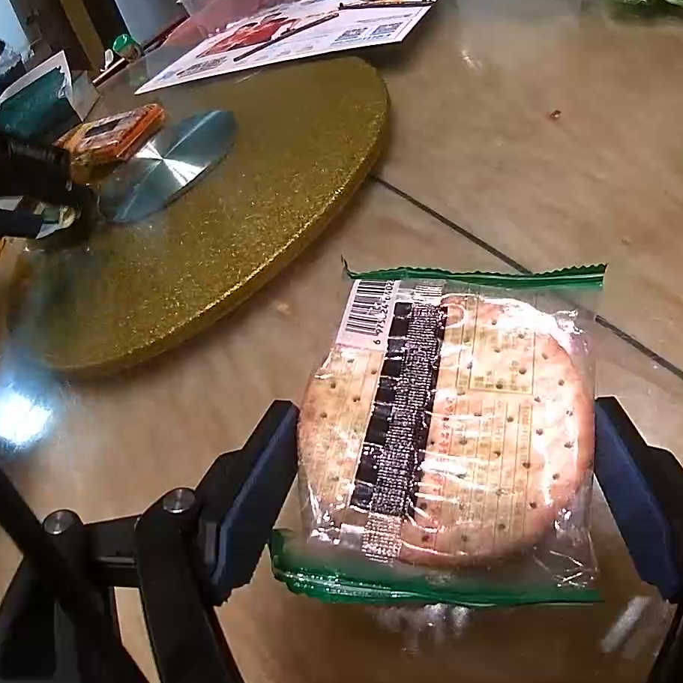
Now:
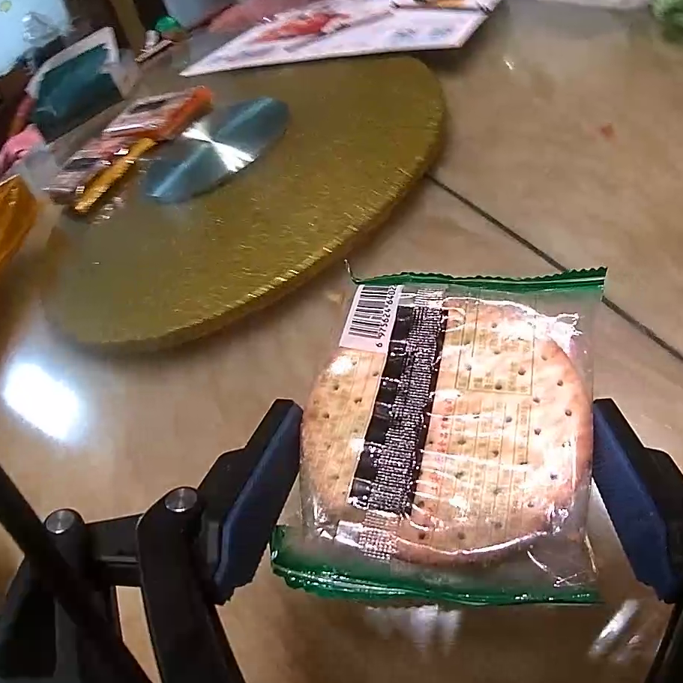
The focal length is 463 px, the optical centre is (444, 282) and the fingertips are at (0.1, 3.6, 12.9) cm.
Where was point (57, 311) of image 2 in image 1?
[25, 338]
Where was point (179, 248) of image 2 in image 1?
[135, 268]
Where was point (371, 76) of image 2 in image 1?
[317, 79]
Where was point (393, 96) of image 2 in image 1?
[338, 97]
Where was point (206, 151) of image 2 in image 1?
[159, 169]
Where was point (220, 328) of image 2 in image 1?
[174, 346]
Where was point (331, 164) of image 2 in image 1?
[279, 171]
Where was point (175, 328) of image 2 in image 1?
[133, 348]
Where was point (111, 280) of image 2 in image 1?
[73, 304]
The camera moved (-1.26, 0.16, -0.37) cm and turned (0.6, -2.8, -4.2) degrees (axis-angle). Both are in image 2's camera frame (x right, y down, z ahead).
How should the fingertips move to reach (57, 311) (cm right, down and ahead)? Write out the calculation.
In image 1: (25, 338)
Lens distortion: too large to triangulate
Depth: about 20.9 cm
Right of the camera: about -23.7 cm
Down from the camera: about 1.8 cm
From the fingertips = (right, down, depth) - fingertips = (-23.7, 1.8, 20.9) - (0.1, 3.6, 12.9) = (-23.8, -1.8, 8.0) cm
Between the fingers? no
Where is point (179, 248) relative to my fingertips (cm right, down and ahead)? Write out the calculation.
In image 1: (135, 268)
Lens distortion: too large to triangulate
Depth: about 22.0 cm
Right of the camera: about -14.3 cm
Down from the camera: about -1.8 cm
From the fingertips = (right, down, depth) - fingertips = (-14.3, -1.8, 22.0) - (0.1, 3.6, 12.9) = (-14.4, -5.4, 9.1) cm
Between the fingers? no
